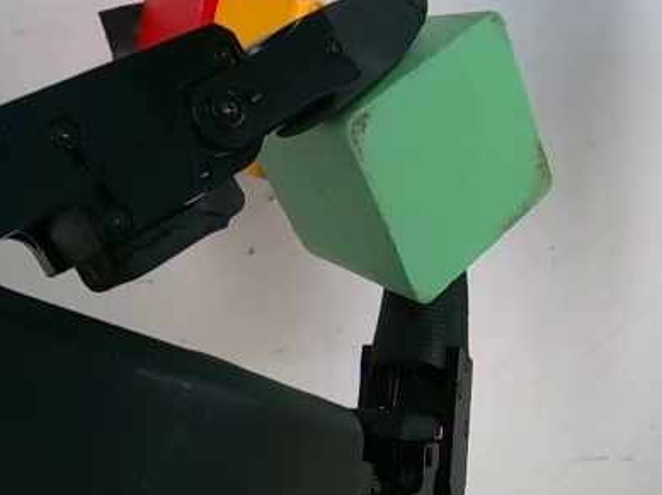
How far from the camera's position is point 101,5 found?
0.232m

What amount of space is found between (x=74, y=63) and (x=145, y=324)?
111mm

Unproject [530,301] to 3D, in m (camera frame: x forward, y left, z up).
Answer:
(0.444, -0.130, -0.036)

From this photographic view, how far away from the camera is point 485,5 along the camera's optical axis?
13.18 inches

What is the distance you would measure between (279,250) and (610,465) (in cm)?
43.2

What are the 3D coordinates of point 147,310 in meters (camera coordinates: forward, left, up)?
(0.283, 0.079, -0.027)

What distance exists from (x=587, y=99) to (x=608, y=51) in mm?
30

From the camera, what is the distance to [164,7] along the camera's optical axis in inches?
8.90

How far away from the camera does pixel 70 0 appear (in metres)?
0.226

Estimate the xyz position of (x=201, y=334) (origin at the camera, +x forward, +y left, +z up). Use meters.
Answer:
(0.303, 0.059, -0.039)

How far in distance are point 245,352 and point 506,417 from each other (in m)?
0.231

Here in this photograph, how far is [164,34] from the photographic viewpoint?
227 millimetres

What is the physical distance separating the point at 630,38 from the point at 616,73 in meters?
0.022

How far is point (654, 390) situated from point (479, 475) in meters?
0.226

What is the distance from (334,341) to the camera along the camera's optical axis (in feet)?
1.151

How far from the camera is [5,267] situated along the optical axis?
0.797ft

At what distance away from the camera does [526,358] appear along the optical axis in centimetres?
46.2

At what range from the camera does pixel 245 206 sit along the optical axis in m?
0.295
